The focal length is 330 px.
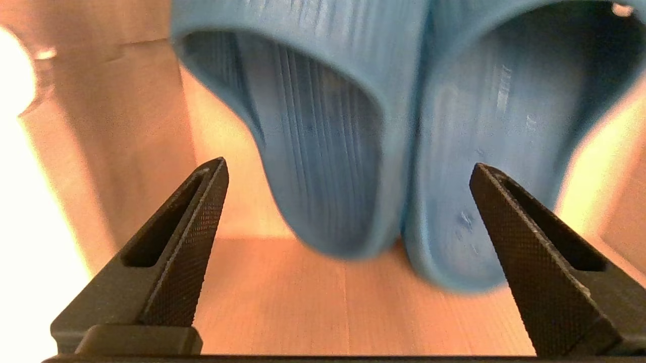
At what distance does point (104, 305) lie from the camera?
60mm

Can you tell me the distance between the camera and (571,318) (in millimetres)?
67

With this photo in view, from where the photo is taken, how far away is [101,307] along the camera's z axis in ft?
0.197
